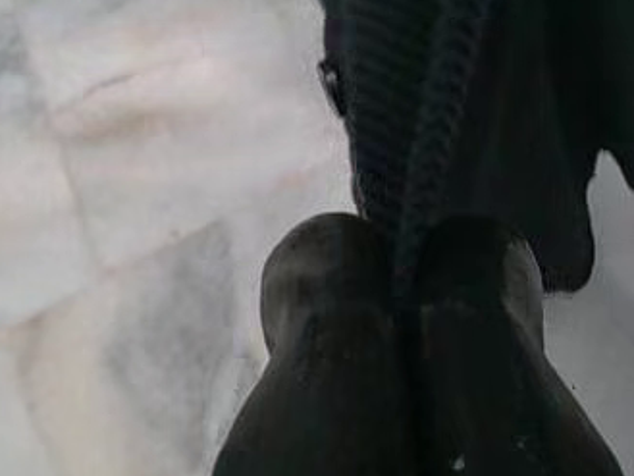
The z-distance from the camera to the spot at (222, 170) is 29.6 inches.
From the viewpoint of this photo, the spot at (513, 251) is 3.2 inches away.
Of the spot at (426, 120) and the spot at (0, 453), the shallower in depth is the spot at (426, 120).
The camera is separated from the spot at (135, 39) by 31.9 inches.
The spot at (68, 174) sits 31.0 inches from the camera.
